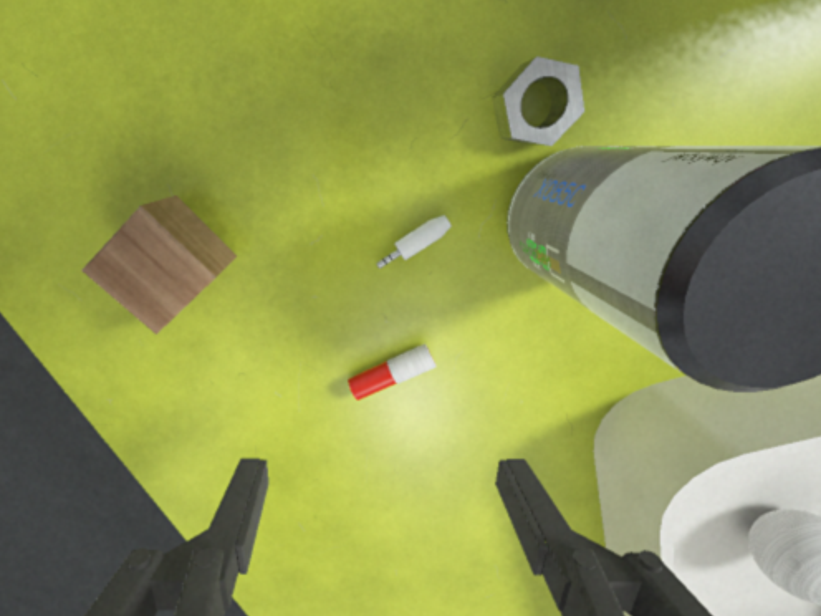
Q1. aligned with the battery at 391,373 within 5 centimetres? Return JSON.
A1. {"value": true}

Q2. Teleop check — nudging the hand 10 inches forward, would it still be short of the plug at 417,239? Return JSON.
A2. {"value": false}

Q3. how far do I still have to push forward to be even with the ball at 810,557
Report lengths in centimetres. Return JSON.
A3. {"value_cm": 7.5}

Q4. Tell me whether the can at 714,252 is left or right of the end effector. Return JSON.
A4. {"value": "right"}

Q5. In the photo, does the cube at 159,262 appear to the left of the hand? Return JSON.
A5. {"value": true}

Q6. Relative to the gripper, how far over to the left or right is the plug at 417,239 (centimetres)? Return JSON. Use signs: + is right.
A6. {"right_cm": 2.4}

